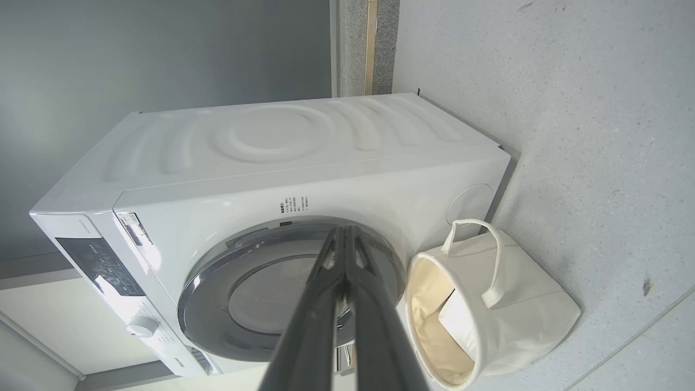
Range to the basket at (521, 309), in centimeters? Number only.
43.4
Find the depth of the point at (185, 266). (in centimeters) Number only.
47.5
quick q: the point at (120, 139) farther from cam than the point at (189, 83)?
no
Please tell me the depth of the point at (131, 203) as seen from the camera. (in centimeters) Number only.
39.2
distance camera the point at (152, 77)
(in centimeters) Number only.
102.7
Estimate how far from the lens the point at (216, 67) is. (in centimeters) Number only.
108.0
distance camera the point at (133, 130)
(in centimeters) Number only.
60.3
